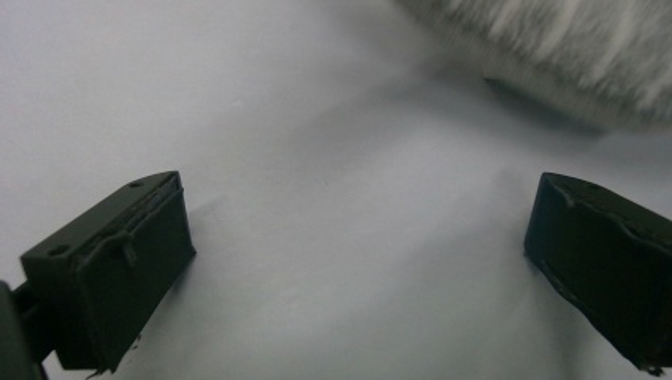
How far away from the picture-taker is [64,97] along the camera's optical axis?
0.113m

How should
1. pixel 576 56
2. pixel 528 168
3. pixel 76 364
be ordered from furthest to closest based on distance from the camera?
pixel 528 168
pixel 576 56
pixel 76 364

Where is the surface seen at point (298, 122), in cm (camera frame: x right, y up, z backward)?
(-1.1, 2.2, -11.1)

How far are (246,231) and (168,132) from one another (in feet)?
0.141

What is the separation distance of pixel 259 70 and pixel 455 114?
0.224 ft

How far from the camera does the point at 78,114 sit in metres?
0.111

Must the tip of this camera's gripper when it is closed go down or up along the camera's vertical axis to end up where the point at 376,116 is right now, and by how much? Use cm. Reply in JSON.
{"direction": "up", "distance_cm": 3.1}

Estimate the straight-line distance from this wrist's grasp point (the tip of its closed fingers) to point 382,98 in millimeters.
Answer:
37

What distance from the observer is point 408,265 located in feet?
0.307

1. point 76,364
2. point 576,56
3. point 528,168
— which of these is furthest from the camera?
point 528,168

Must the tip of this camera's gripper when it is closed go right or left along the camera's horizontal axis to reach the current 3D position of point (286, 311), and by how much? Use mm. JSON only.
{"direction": "left", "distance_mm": 23}

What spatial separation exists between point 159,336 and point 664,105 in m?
0.136

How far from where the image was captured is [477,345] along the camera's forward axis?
86 mm

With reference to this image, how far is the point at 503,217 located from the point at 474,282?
0.022 m

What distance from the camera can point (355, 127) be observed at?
0.362 feet

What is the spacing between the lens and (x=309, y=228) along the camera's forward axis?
9.7 centimetres

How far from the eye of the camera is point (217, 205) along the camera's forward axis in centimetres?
9.9

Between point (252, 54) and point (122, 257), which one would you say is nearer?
point (122, 257)

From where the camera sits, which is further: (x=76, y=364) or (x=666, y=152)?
(x=666, y=152)

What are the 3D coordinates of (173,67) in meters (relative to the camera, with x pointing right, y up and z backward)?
(-0.056, 0.043, -0.119)

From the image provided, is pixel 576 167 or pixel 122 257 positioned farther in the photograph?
pixel 576 167

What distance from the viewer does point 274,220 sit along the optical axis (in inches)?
3.85

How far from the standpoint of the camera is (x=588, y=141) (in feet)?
0.359

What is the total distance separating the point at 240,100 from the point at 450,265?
83mm

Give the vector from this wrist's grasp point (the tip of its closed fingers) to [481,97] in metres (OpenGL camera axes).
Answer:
(0.039, 0.038, -0.003)

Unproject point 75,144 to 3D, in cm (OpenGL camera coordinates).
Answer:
(-8.1, 1.4, -10.7)
